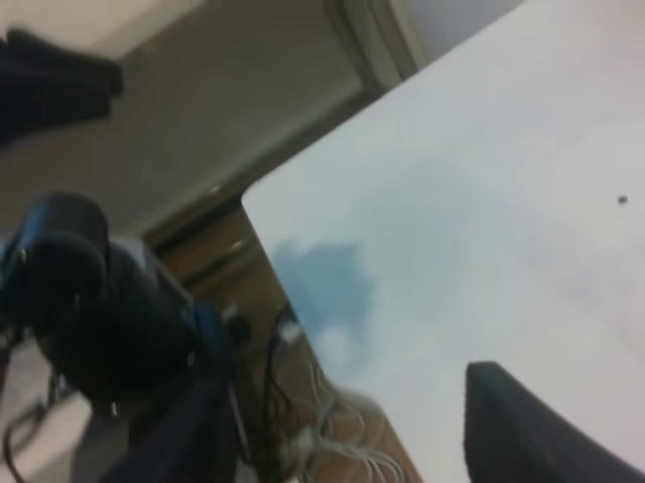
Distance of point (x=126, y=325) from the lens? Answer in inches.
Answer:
17.4in.
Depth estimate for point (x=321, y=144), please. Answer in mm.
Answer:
706mm.
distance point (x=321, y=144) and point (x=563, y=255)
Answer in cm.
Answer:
35.3cm.
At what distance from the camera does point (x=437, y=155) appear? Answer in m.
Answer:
0.577m.
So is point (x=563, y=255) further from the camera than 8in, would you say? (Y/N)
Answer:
Y.
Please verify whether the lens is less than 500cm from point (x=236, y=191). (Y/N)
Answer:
Y.
